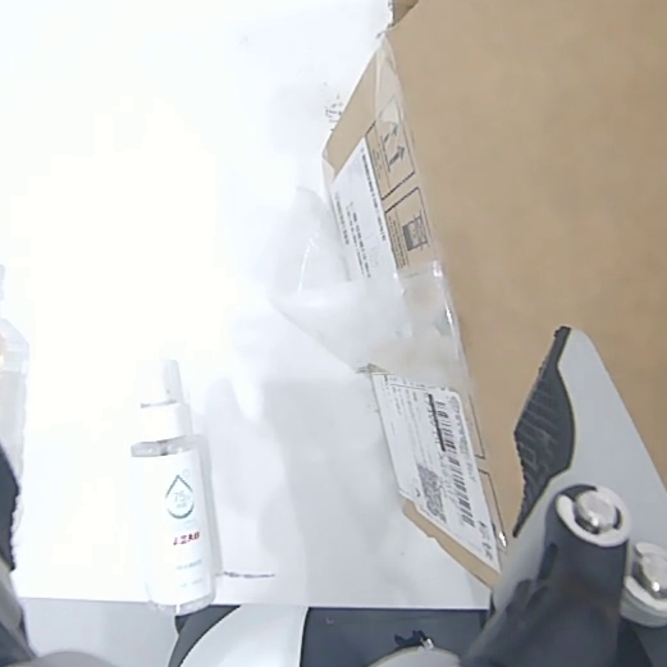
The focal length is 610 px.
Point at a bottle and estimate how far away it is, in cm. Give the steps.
Location: (170, 483)
Endpoints: (151, 363), (188, 614)
Span in pixels = sqrt((188 - 151)**2 + (614 - 363)**2) = 254 px
Physical span ~ 14.0 cm
Distance = focal length * physical span / span in pixels = 610 * 14.0 / 254 = 33.6 cm
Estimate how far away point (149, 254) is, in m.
0.383
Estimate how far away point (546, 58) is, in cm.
17.1
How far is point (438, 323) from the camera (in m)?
0.251
